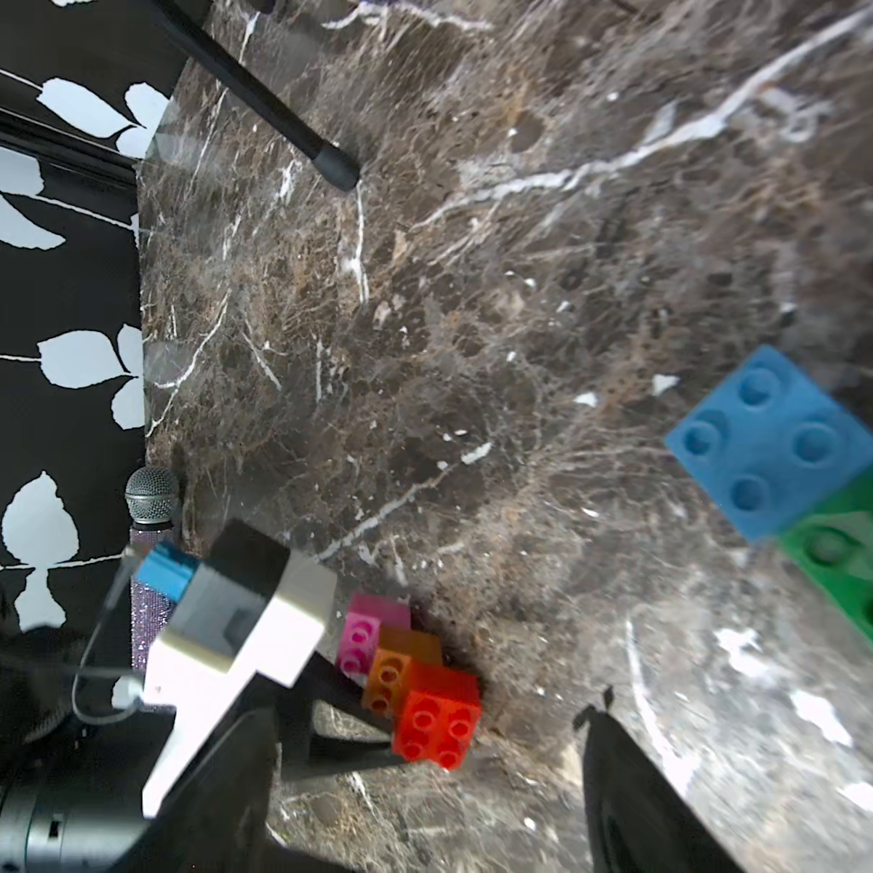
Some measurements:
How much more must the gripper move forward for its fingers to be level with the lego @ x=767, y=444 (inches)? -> around 1.6 inches
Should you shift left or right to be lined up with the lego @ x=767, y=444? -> right
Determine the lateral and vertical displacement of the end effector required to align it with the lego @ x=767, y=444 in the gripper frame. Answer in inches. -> 3.2 inches to the right, 1.5 inches up
